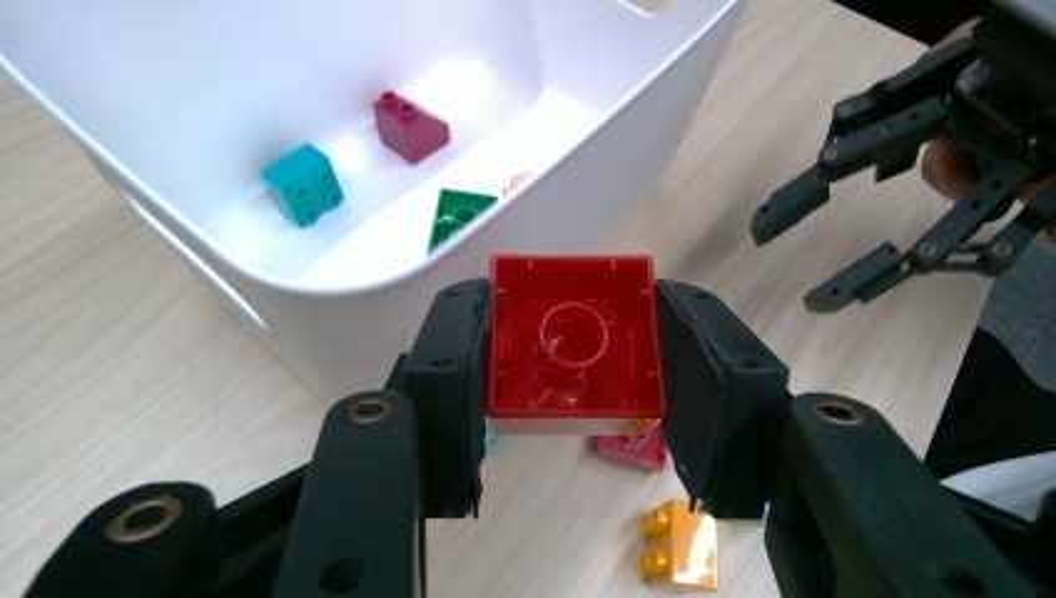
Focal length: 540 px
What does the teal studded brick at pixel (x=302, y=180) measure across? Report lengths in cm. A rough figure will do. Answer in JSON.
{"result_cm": 3}
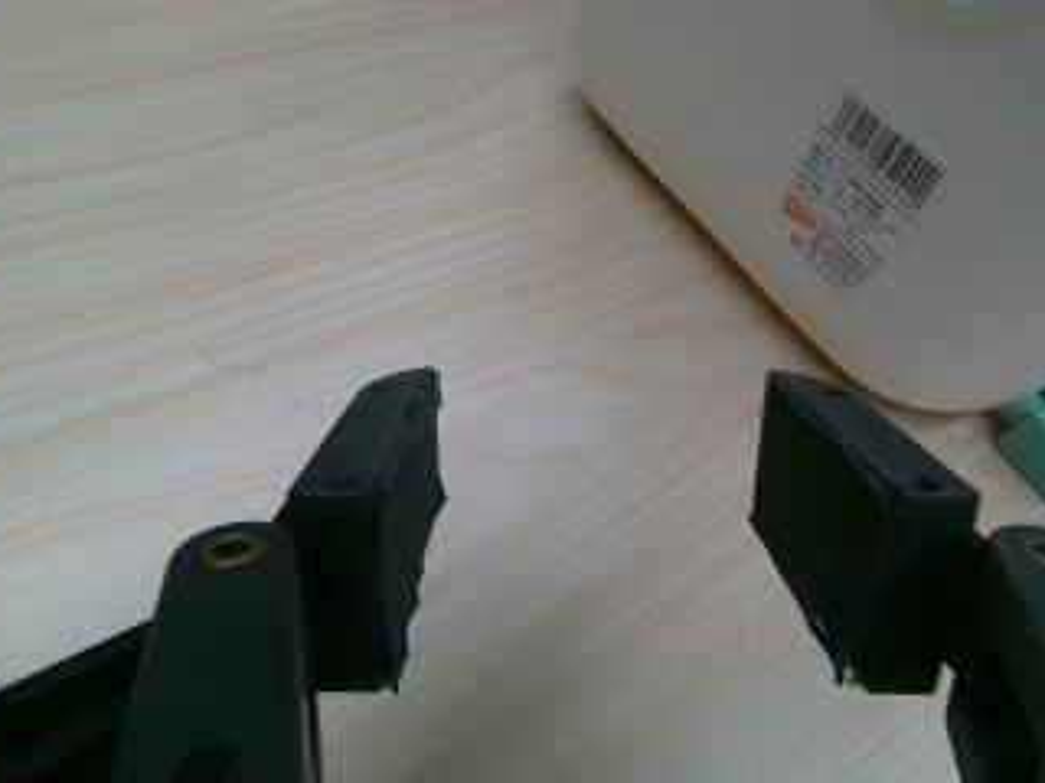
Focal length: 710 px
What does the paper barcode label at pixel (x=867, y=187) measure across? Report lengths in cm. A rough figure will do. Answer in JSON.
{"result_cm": 3}
